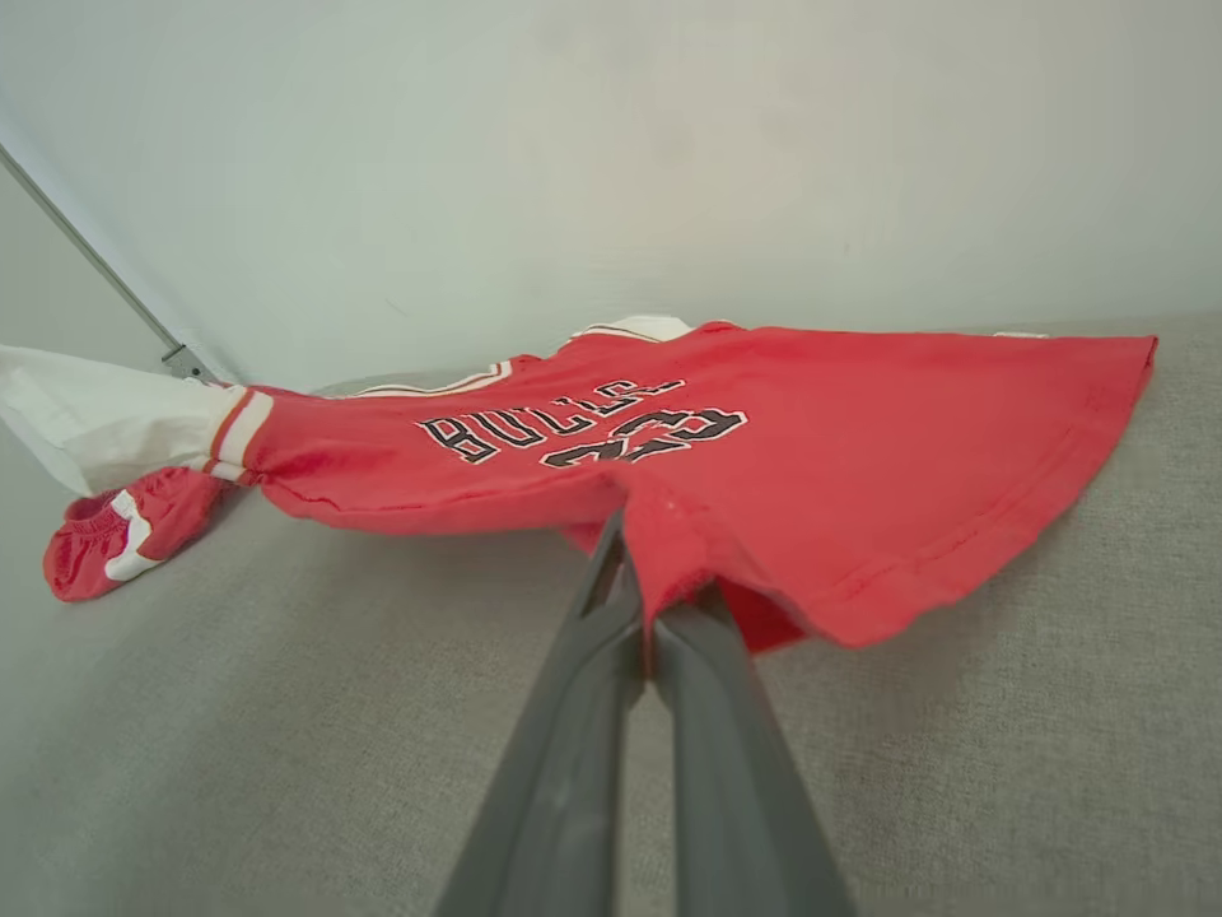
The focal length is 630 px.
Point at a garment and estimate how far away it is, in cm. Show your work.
Pixel: (838, 466)
Edge pixels: (51, 457), (1075, 497)
Span in the image = √((1075 - 51)² + (497 - 457)²) = 1025 px
Actual span ≈ 40.6 cm
Distance from the camera = focal length × actual span / span in the image = 630 × 40.6 / 1025 = 25.0 cm
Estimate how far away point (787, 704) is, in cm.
21.1
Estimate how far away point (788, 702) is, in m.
0.211
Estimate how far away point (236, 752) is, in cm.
29.0
